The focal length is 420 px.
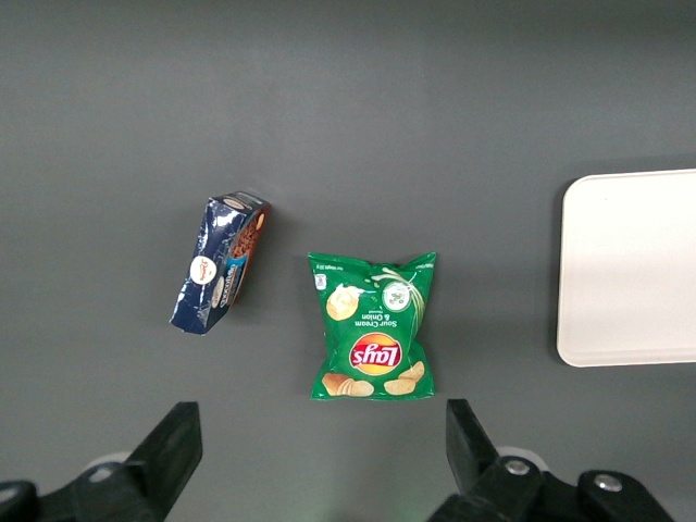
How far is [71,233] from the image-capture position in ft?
1.807

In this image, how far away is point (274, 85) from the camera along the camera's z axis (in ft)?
1.685

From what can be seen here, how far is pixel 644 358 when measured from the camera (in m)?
0.581

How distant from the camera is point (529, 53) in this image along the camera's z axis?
19.78 inches

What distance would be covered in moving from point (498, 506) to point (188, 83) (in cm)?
55.6

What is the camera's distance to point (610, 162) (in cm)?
53.0

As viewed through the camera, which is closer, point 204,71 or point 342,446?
point 204,71

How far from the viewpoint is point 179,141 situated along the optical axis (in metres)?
0.526

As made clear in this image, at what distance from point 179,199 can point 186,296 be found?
0.151 m

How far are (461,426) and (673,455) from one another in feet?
2.311

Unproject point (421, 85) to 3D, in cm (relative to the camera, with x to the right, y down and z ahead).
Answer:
(8.6, -22.1, 51.2)

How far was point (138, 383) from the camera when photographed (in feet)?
1.959

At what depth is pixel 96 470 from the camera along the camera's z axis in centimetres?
10.0

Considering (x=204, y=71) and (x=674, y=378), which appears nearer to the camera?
(x=204, y=71)

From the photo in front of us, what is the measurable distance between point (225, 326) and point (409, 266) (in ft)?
0.868

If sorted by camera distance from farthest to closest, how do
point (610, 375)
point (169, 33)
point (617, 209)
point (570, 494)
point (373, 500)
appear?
1. point (373, 500)
2. point (610, 375)
3. point (617, 209)
4. point (169, 33)
5. point (570, 494)

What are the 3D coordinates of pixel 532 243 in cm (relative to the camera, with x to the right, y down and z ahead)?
(23.7, -3.1, 55.0)

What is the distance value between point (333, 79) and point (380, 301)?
0.905 feet

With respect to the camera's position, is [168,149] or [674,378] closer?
[168,149]

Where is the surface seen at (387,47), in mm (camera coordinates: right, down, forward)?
(44, -263, 502)

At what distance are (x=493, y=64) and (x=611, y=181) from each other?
8.22 inches

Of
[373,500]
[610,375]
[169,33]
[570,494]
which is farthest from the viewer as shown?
[373,500]

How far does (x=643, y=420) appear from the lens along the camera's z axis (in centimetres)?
60.6
